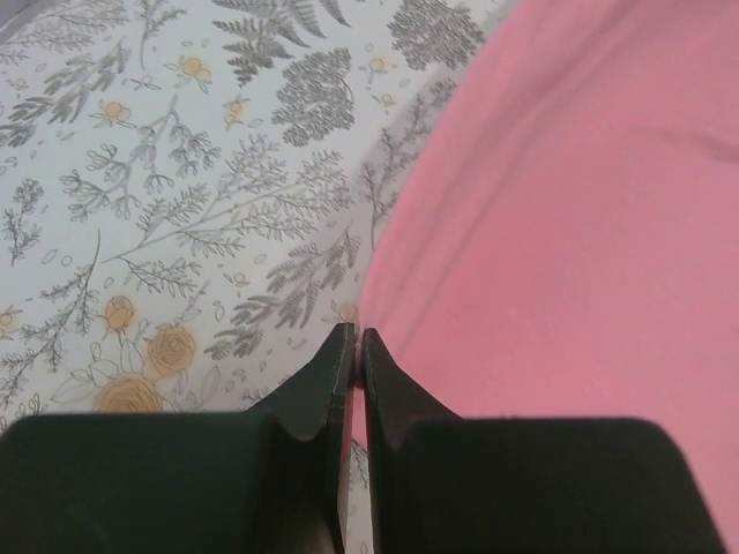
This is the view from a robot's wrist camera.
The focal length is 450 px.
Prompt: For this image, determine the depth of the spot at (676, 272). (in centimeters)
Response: It's 26.3 cm away.

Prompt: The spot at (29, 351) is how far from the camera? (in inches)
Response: That's 10.3 in.

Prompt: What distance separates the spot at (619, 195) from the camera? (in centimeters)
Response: Roughly 27.0 cm from the viewpoint.

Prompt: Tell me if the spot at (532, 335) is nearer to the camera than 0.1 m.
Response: Nope.

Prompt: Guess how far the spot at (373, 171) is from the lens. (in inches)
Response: Roughly 11.0 in.

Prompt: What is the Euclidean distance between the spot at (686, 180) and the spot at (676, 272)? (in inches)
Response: Somewhere around 2.3 in.

